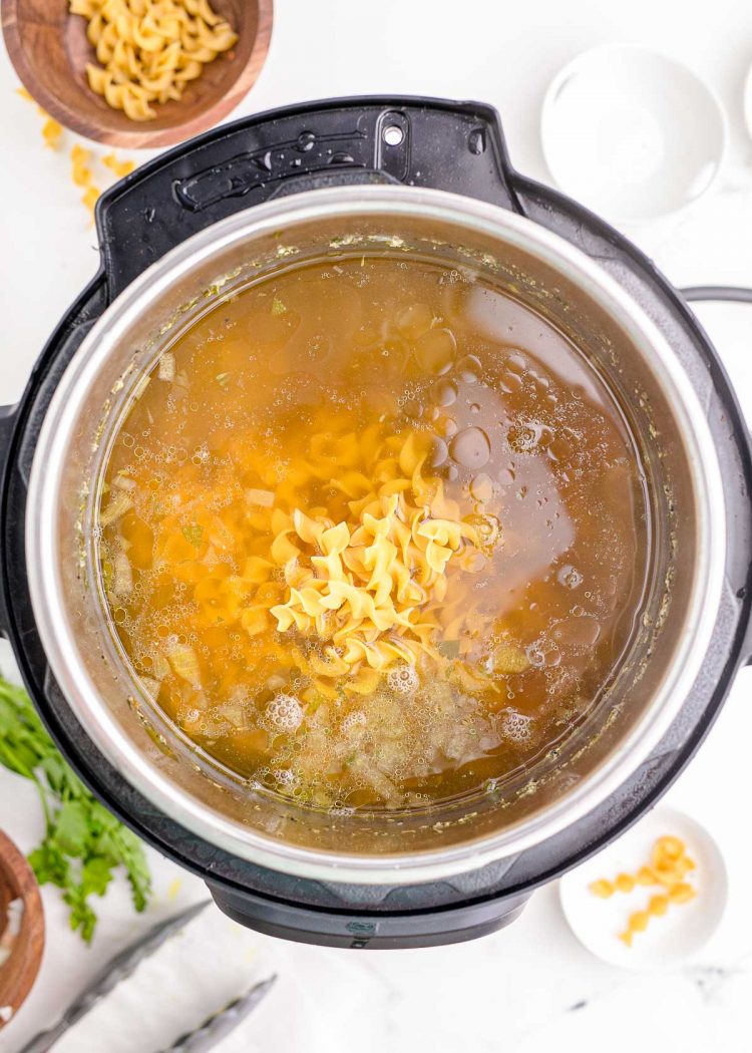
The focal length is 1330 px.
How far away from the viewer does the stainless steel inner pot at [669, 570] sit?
It's 48.6 centimeters away.
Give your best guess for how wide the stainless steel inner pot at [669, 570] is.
Looks like 24.5 centimeters.
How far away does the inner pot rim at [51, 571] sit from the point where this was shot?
46.2 centimeters from the camera.
